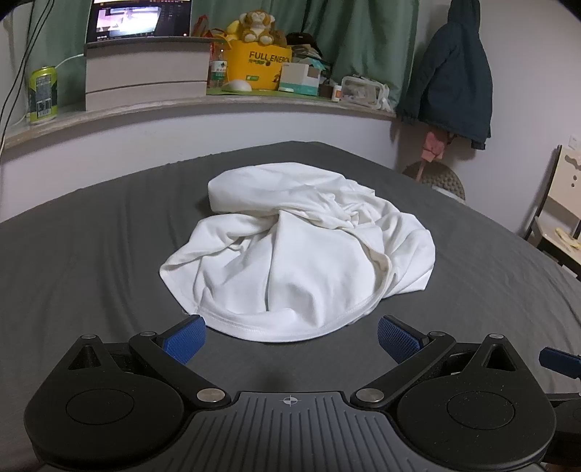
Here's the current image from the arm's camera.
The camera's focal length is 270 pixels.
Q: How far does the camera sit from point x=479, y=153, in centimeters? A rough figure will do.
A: 142
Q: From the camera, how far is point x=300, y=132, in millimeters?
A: 892
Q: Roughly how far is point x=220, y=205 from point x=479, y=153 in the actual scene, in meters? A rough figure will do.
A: 1.85
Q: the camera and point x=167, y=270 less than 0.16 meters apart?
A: Nope
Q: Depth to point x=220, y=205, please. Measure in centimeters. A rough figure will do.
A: 39
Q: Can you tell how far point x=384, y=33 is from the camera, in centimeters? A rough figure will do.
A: 103
